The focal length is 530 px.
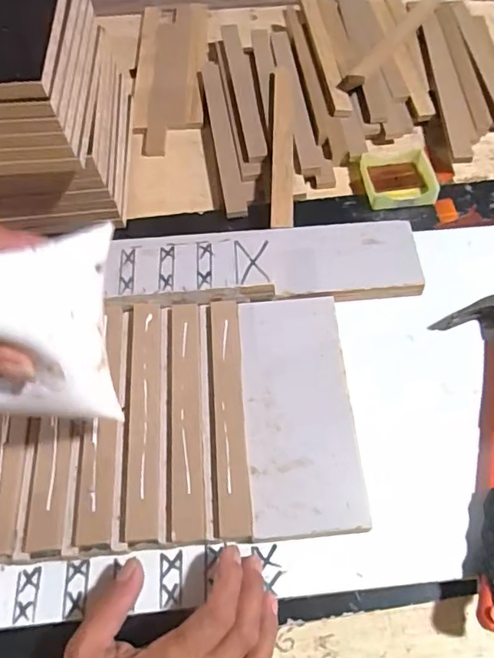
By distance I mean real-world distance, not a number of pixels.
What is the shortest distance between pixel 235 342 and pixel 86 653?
8.86 inches

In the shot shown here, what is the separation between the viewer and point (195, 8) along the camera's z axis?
2.400ft

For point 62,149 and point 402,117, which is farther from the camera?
point 402,117

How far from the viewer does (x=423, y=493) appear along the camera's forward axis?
1.213 ft

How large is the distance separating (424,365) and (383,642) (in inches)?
8.05

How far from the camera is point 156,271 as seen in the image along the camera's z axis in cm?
43.8

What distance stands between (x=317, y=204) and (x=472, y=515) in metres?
0.331

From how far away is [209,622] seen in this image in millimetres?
295

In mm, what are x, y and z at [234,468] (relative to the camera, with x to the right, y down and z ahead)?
(-8, 97, 363)

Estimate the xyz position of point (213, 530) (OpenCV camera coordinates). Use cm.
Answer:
(-2.1, 13.3, 34.4)

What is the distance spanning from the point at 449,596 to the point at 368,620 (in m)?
0.059

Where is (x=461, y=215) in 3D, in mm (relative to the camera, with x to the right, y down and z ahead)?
(213, -112, 514)

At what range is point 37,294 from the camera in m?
0.271

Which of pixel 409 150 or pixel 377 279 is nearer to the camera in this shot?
pixel 377 279

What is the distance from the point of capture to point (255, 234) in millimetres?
472

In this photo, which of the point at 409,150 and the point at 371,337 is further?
the point at 409,150

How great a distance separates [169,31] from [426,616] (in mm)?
717

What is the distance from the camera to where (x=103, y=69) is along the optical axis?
0.534m

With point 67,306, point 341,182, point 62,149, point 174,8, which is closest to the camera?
point 67,306

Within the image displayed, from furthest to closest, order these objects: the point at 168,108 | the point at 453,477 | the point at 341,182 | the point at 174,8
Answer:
the point at 174,8, the point at 168,108, the point at 341,182, the point at 453,477

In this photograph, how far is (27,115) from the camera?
40.8cm

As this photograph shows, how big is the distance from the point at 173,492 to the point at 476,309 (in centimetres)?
27.7

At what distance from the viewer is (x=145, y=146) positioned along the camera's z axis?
59.6cm
